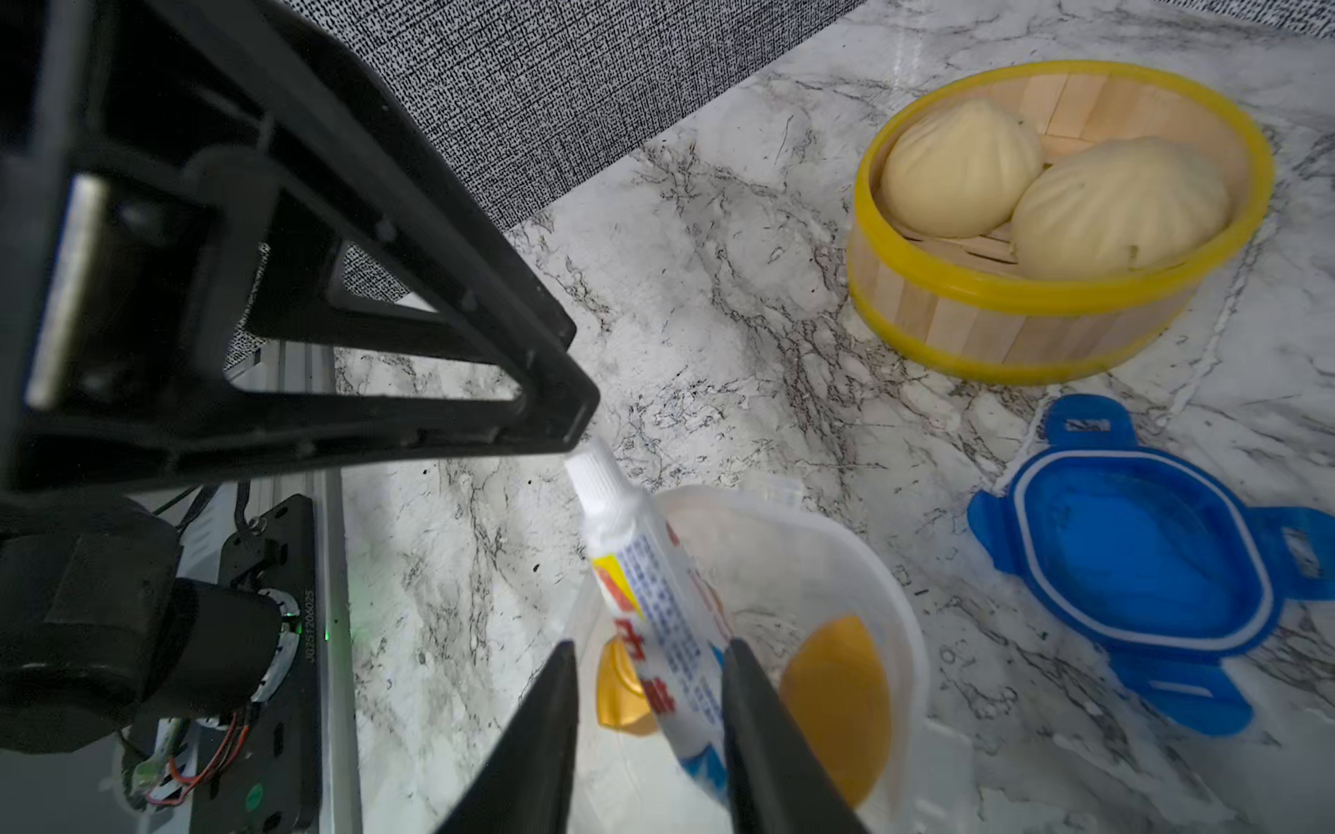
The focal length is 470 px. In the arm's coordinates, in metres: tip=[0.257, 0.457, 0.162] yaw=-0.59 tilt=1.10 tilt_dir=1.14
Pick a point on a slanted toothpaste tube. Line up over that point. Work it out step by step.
Slanted toothpaste tube: at (634, 571)
Where the gripper would land: (663, 675)
Offset right in the image ~ -0.004 m
Offset up in the image ~ 0.018 m
Image right, in the arm's axes = (cos(yaw), sin(yaw)) = (cos(-0.59), sin(-0.59)) = (0.831, -0.556)
Image up, in the arm's axes = (-sin(yaw), cos(yaw)) = (0.556, 0.831)
Move = offset right * image right + offset up * image up = -0.004 * (0.831, -0.556) + 0.018 * (0.556, 0.831) = (0.007, 0.017) m
Target = tip + move = (0.257, 0.457) + (0.007, 0.017) = (0.264, 0.474) m
Length of the move = sqrt(0.007**2 + 0.017**2) = 0.018 m
Lined up already (within 0.02 m)? 0.018 < 0.02, so yes
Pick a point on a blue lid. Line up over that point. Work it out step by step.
Blue lid: at (1128, 578)
Where the gripper would land: (663, 675)
Offset right in the image ~ 0.163 m
Offset up in the image ~ 0.046 m
Image right, in the arm's axes = (cos(yaw), sin(yaw)) = (cos(-0.59), sin(-0.59)) = (0.831, -0.556)
Image up, in the arm's axes = (-sin(yaw), cos(yaw)) = (0.556, 0.831)
Move = offset right * image right + offset up * image up = 0.163 * (0.831, -0.556) + 0.046 * (0.556, 0.831) = (0.161, -0.052) m
Target = tip + move = (0.257, 0.457) + (0.161, -0.052) = (0.418, 0.405) m
Length of the move = sqrt(0.161**2 + (-0.052)**2) = 0.169 m
Lined up already (within 0.02 m)? 0.169 >= 0.02, so no
